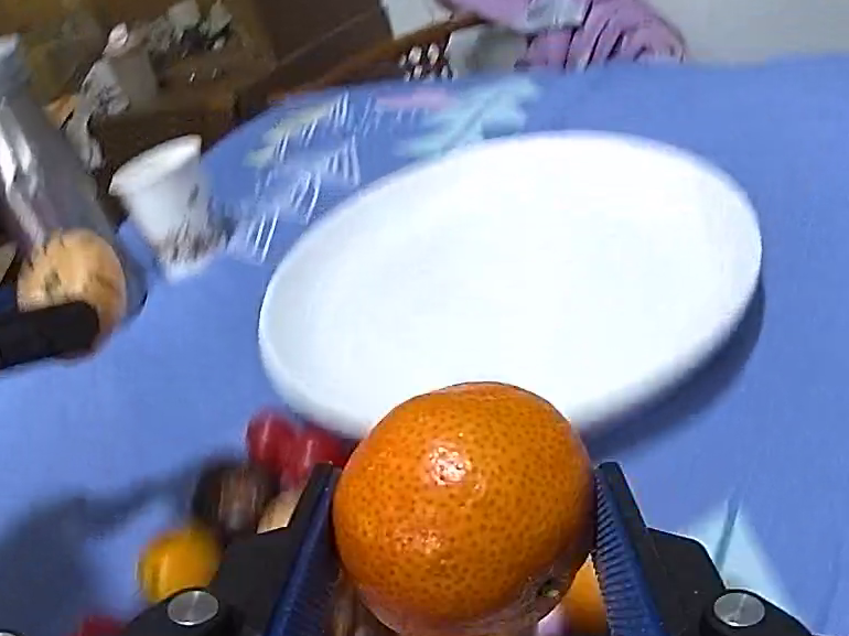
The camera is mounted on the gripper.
Ignore everything else; how wide is the orange at pixel <462, 509>? (Unit: cm) Answer: 4.4 centimetres
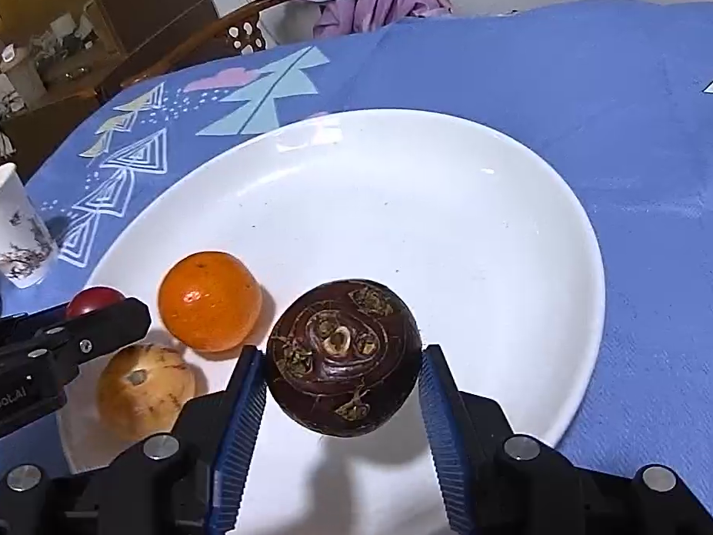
Ignore everything else; how wide is the dark fruit at pixel <347, 344>? (Unit: cm) Answer: 3.8 centimetres
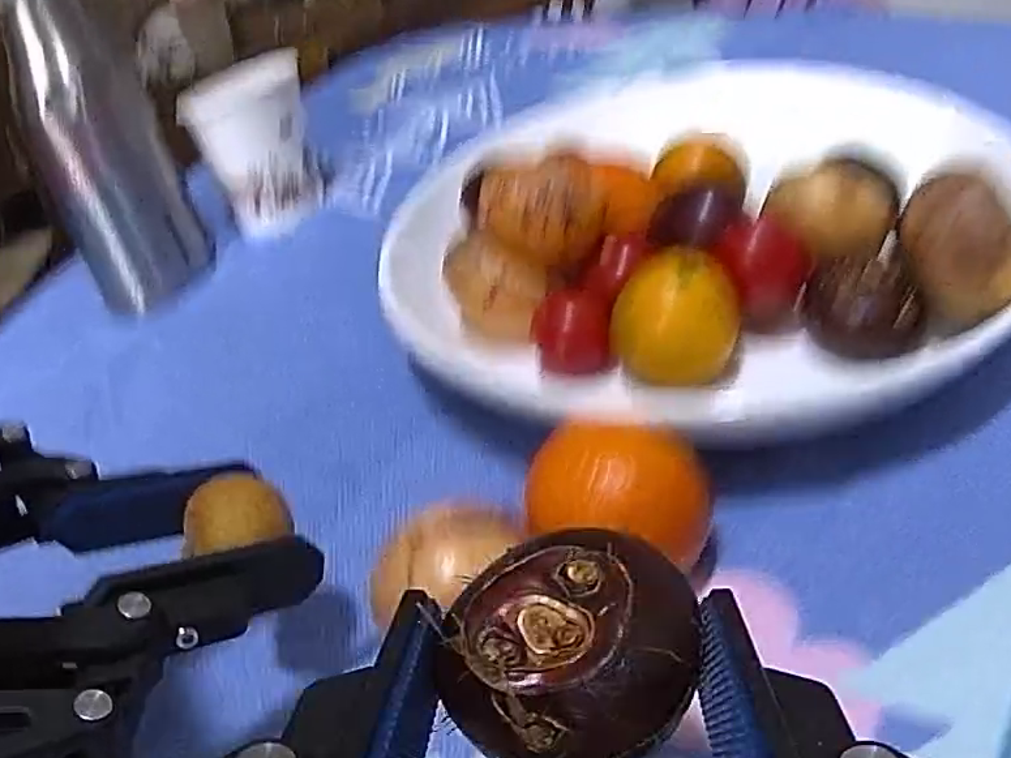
Ignore everything else; how wide is the dark round fruit at pixel <569, 647>? (Unit: cm) Answer: 4.1 centimetres
